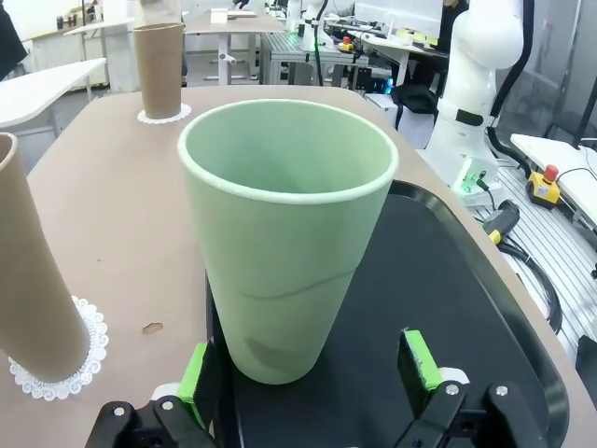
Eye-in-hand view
What's the depth of the matte mint cup at (284,234) in this frame? Tell me briefly.
Approximately 4.2 inches.
Let me know the depth of point (553,301). Tell me briefly.
17.7 inches, roughly.
Can you tell how far the smooth black tray at (438,309) is from the camera? Answer in a sentence.
It's about 10.4 inches away.
Does point (505,395) lie farther from the camera than point (406,359)? Answer yes or no.
no
